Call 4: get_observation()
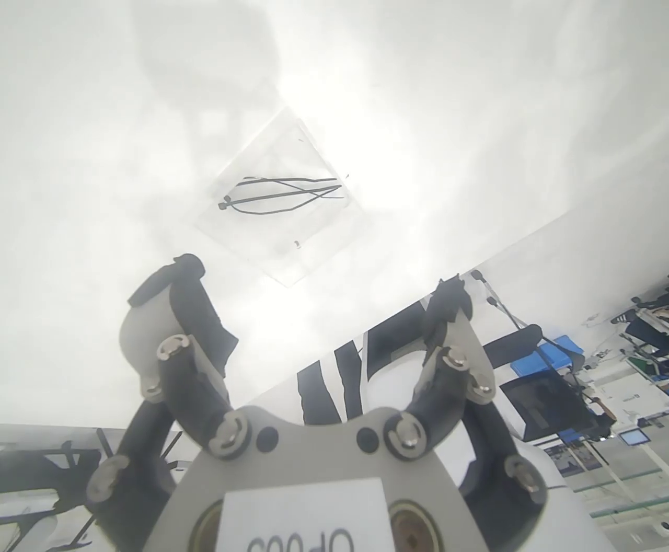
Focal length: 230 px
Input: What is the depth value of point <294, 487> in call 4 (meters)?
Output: ~0.06 metres.
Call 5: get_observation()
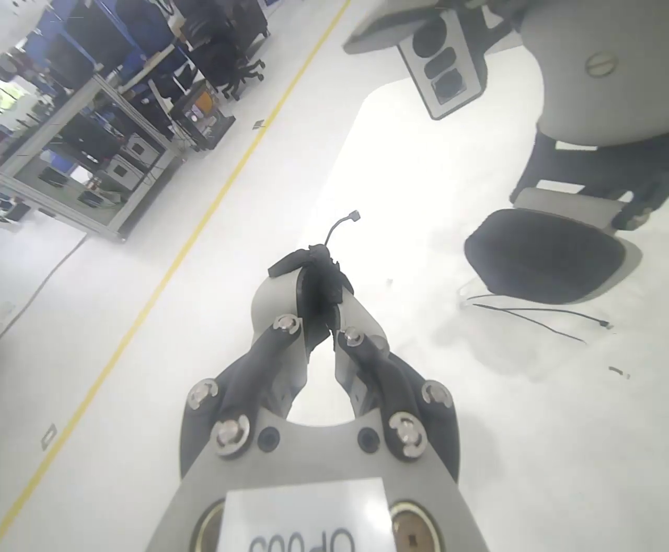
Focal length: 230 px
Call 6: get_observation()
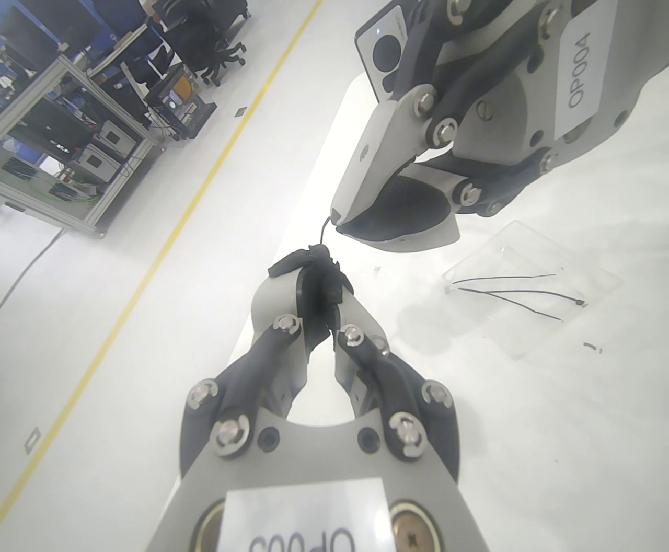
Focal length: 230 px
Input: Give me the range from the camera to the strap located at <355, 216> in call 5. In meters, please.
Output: ~0.40 metres.
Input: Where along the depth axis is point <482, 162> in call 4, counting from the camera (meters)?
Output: ~0.21 metres.
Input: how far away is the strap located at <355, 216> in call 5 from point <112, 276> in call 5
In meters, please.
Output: ~2.83 metres.
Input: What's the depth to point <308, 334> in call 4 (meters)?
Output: ~0.34 metres.
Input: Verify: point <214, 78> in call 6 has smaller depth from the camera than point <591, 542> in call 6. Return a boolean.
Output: False
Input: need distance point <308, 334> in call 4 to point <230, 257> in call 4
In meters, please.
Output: ~0.17 metres.
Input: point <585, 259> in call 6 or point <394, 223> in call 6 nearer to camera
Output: Point <394, 223> in call 6.
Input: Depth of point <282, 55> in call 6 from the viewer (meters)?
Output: ~2.37 metres.
